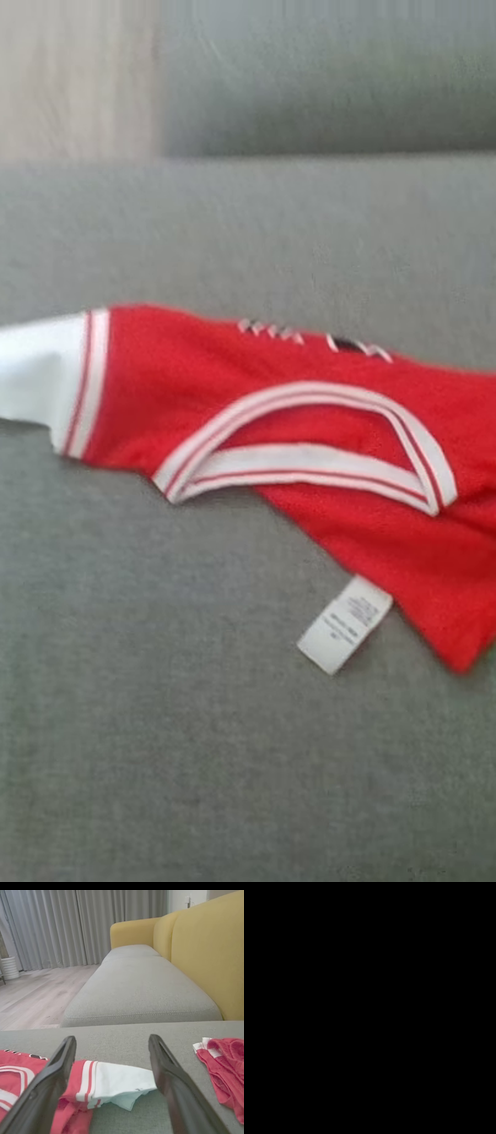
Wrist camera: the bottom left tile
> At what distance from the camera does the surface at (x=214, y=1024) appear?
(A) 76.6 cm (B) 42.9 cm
(B) 42.9 cm
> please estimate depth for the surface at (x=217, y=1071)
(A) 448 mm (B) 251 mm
(B) 251 mm
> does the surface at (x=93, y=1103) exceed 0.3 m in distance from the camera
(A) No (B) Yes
(A) No
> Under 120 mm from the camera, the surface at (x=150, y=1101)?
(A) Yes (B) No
(B) No
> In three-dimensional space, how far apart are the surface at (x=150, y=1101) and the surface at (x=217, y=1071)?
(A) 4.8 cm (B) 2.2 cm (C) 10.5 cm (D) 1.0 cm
(C) 10.5 cm
